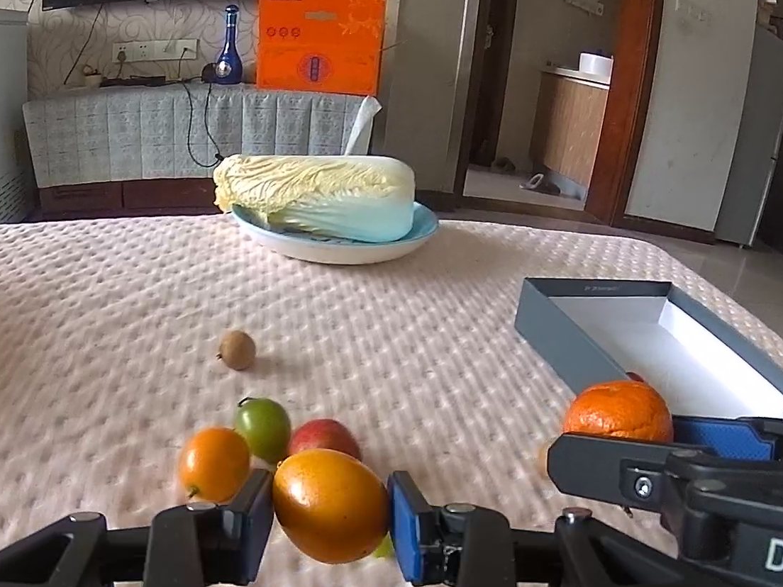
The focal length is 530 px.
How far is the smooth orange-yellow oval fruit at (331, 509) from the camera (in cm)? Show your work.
Actual size ≈ 3.2 cm
Endpoints: (331, 449), (331, 564)
Size in the image = 564 − 449 = 115 px
Distance from the camera = focal length × actual size ÷ size in the image = 530 × 3.2 ÷ 115 = 14.7 cm
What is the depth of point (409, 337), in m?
0.37
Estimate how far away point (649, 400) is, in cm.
14.2
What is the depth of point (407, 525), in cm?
11.5
